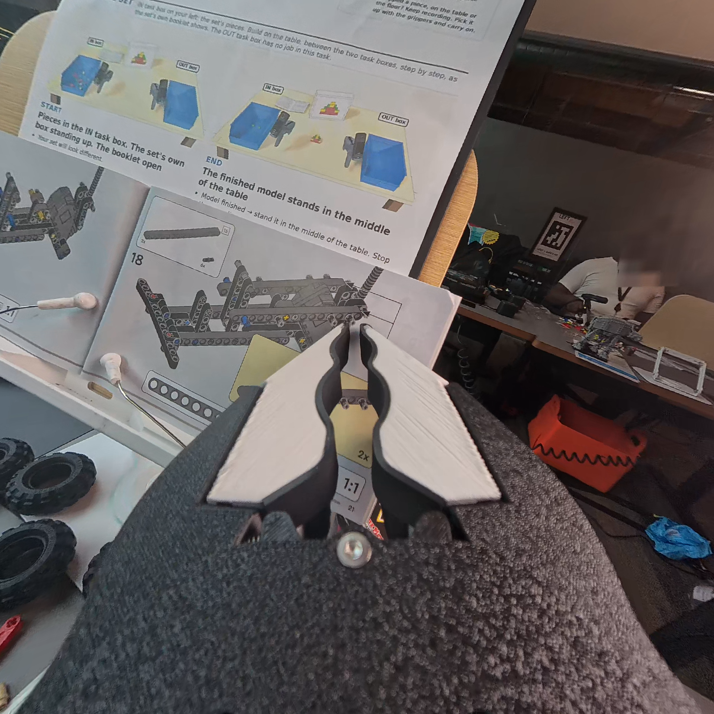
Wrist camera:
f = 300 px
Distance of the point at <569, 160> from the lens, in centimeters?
~268.5 cm
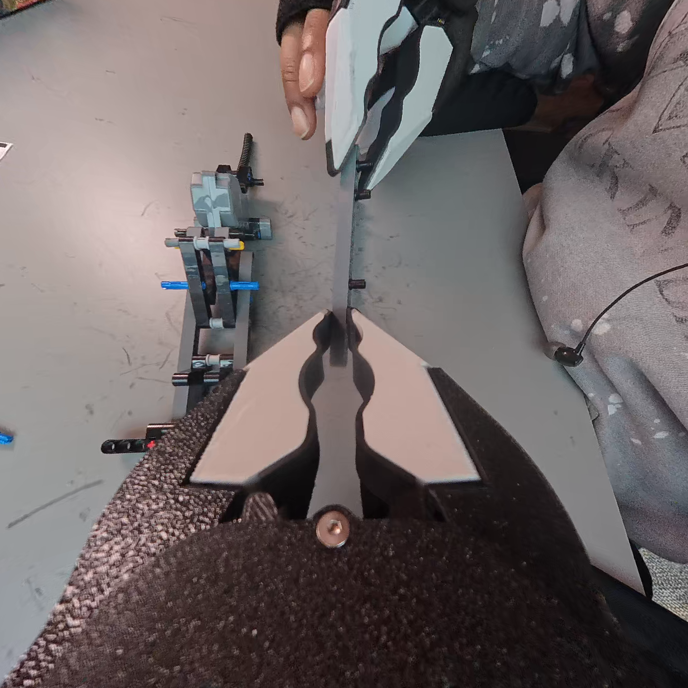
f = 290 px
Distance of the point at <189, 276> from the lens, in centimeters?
~16.6 cm
